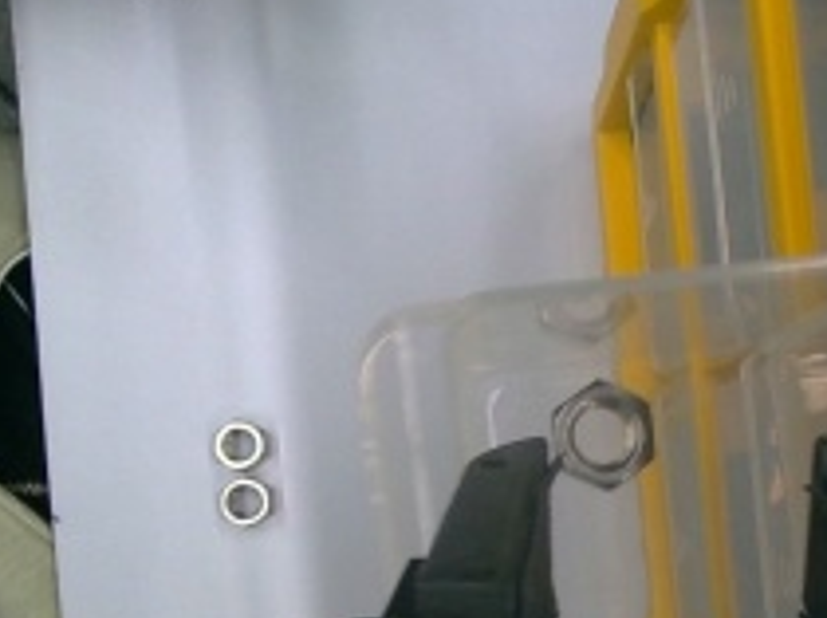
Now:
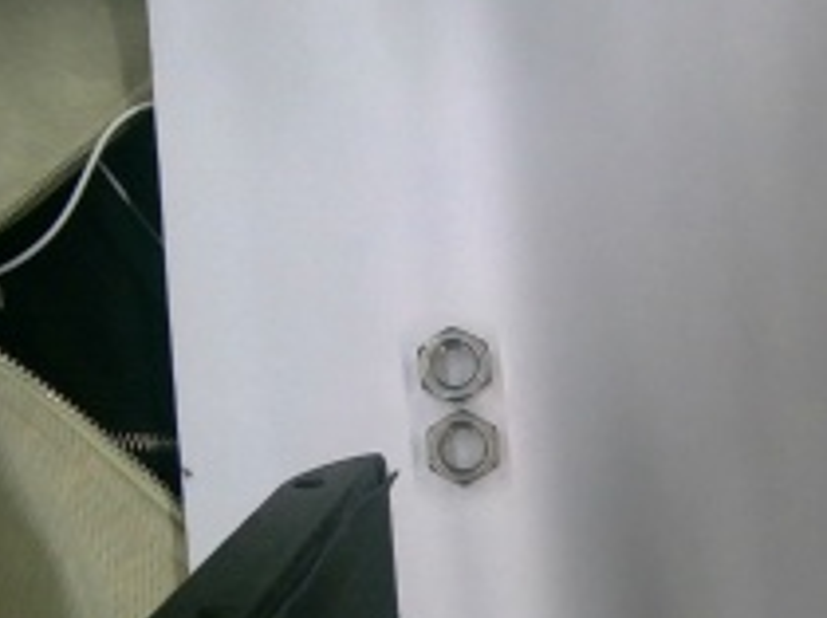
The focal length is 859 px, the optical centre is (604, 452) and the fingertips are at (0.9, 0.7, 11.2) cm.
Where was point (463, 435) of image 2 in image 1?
[247, 493]
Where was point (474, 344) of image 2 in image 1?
[254, 433]
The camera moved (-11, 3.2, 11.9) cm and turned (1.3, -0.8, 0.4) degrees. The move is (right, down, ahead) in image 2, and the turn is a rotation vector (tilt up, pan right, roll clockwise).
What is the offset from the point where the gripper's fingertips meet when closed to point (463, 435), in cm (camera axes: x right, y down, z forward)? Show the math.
Same point in image 1: (247, 493)
Lens distortion: small
Without the rotation = (247, 493) rotated by (-1.3, 0.8, -0.4) degrees = (261, 515)
Parallax in x = 261 - 463 = -202 px
Pixels from centre = 261 - 604 = -343 px
Depth = (focal length × move right - pixels from centre × move ahead) / parallax = (859 × (-11) - (-343) × 11.9) / (-202) = (-9449 - (-4081.7)) / (-202) = -5367.3 / (-202) = 26.6 cm
Right of the camera = (x - centre x) × depth / focal length = (463 - 604) × 26.6 / 859 = -4.4 cm
Down from the camera = (y - centre y) × depth / focal length = (435 - 452) × 26.6 / 859 = -0.5 cm
Offset = (right, down, depth) - fingertips = (-4.4, -0.5, 26.6) - (0.9, 0.7, 11.2) = (-5.3, -1.2, 15.4) cm
Would the fingertips close on that exact spot? no
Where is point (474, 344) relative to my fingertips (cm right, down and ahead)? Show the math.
Same point in image 1: (254, 433)
Lens distortion: small
Without the rotation = (254, 433) rotated by (-1.3, 0.8, -0.4) degrees = (268, 455)
Parallax in x = 268 - 474 = -206 px
Pixels from centre = 268 - 604 = -336 px
Depth = (focal length × move right - pixels from centre × move ahead) / parallax = (859 × (-11) - (-336) × 11.9) / (-206) = (-9449 - (-3998.4)) / (-206) = -5450.6 / (-206) = 26.5 cm
Right of the camera = (x - centre x) × depth / focal length = (474 - 604) × 26.5 / 859 = -4.0 cm
Down from the camera = (y - centre y) × depth / focal length = (344 - 452) × 26.5 / 859 = -3.3 cm
Offset = (right, down, depth) - fingertips = (-4.0, -3.3, 26.5) - (0.9, 0.7, 11.2) = (-4.9, -4.0, 15.3) cm
Would the fingertips close on that exact spot? no
